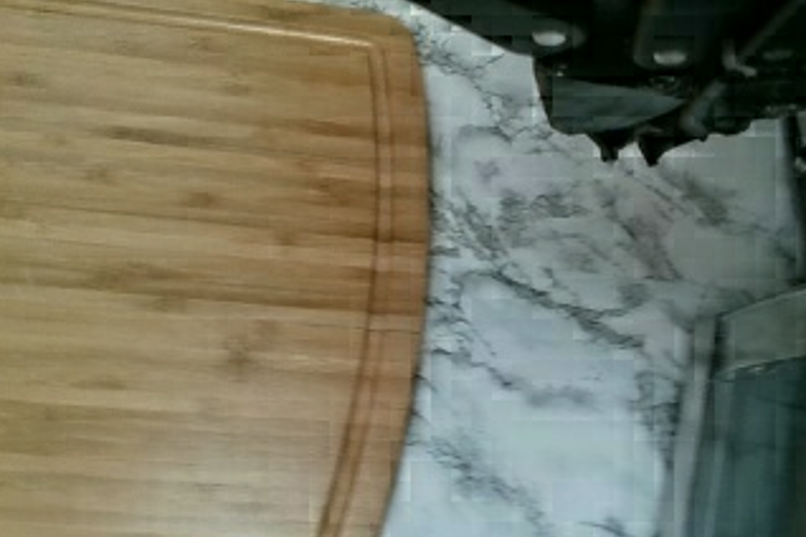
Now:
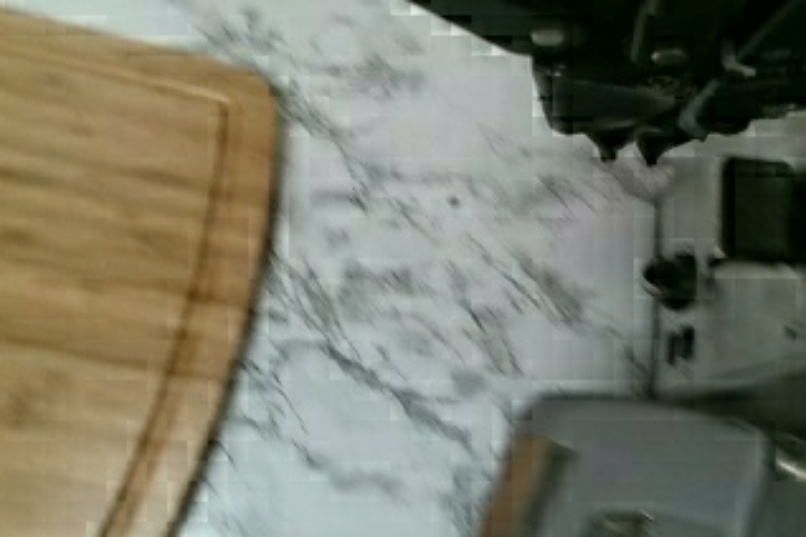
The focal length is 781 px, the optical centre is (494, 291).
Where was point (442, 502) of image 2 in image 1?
[631, 407]
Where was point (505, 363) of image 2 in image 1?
[665, 271]
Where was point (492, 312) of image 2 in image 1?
[644, 224]
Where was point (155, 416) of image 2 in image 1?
[365, 353]
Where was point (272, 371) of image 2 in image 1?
[453, 302]
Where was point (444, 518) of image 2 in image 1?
[635, 420]
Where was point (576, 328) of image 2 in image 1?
[724, 228]
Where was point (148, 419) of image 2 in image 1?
[359, 356]
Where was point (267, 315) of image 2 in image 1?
[438, 251]
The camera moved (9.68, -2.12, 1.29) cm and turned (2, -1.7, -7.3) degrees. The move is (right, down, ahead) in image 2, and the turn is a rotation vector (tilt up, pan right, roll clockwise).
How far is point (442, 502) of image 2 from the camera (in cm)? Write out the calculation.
Match in image 1: (631, 407)
Lens distortion: small
Corrected for the turn = (631, 407) rotated by (-2, 1.7, 7.3) degrees = (638, 454)
Disparity in x = 638 - 442 = 196 px
Pixels from centre = 638 - 494 = 144 px
Depth = (focal length × move right - pixels from centre × move ahead) / disparity = (781 × 9.68 - 144 × 1.29) / 196 = (7560.08 - 185.76) / 196 = 7374.32 / 196 = 37.6 cm
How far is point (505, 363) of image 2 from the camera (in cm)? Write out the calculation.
Match in image 1: (665, 271)
Lens distortion: small
Corrected for the turn = (665, 271) rotated by (-2, 1.7, 7.3) degrees = (689, 322)
Disparity in x = 689 - 505 = 184 px
Pixels from centre = 689 - 494 = 195 px
Depth = (focal length × move right - pixels from centre × move ahead) / disparity = (781 × 9.68 - 195 × 1.29) / 184 = (7560.08 - 251.55) / 184 = 7308.53 / 184 = 39.7 cm
